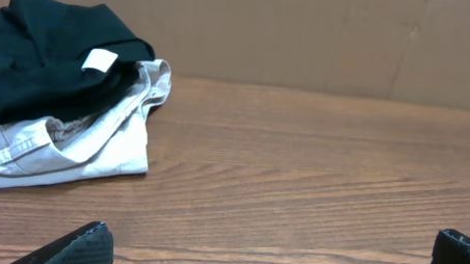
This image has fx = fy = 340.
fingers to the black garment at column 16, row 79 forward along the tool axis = 0.20 metres.
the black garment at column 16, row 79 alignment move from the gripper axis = Left by 0.22 metres, then down by 0.02 metres.
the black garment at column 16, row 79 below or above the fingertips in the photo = Above.
